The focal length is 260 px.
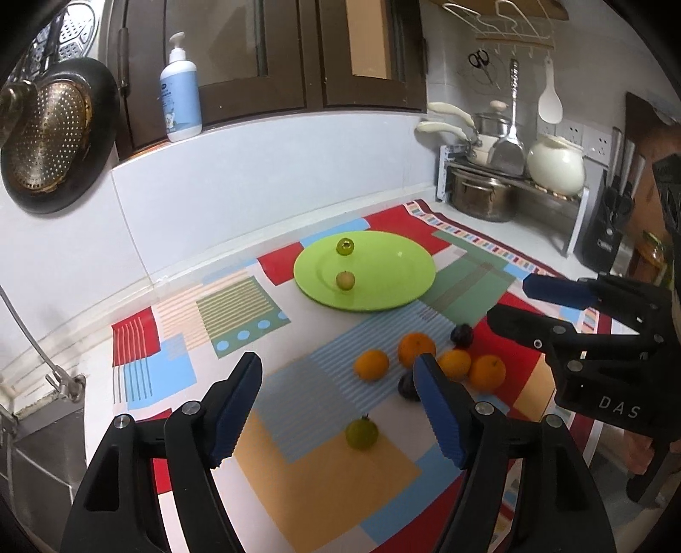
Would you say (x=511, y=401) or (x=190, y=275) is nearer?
(x=511, y=401)

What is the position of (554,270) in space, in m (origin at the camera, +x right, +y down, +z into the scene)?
(0.440, -0.036, 0.394)

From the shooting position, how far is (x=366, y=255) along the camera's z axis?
1.486 ft

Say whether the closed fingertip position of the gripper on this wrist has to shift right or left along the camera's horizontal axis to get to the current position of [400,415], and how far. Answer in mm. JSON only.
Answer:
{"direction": "right", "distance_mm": 61}

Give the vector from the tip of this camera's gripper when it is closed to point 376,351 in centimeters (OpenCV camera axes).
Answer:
(4.0, 3.0, 13.0)

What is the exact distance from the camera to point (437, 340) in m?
0.30

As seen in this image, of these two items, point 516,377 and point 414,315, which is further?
point 414,315

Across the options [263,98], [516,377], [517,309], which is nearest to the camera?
[517,309]

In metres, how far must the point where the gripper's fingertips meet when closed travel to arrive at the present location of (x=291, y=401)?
0.15

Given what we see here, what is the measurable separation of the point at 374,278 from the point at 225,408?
1.126ft

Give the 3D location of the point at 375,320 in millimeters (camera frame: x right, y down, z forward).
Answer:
(49, 40, 334)

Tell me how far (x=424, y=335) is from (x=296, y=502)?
20.6 centimetres

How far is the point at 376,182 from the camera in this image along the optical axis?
0.55 m

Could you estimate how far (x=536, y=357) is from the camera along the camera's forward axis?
252 mm

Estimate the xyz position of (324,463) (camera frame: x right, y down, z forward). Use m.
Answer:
(-0.012, 0.154, 0.192)

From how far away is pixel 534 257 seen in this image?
1.428 feet

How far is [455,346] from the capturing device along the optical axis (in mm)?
287

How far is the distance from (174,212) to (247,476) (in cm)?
36.7

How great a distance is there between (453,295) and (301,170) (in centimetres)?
33.5

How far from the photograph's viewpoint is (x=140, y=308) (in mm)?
345

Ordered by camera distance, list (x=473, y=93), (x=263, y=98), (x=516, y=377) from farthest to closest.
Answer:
(x=473, y=93)
(x=263, y=98)
(x=516, y=377)

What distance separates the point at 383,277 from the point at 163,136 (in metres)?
0.44

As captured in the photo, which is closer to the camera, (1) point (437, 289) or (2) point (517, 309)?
(2) point (517, 309)

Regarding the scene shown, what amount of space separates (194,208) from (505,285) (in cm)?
51.8

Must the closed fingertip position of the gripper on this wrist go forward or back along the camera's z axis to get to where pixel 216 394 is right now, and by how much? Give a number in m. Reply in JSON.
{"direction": "back", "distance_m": 0.050}

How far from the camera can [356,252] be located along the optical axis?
0.46m

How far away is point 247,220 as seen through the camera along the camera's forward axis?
1.386 feet
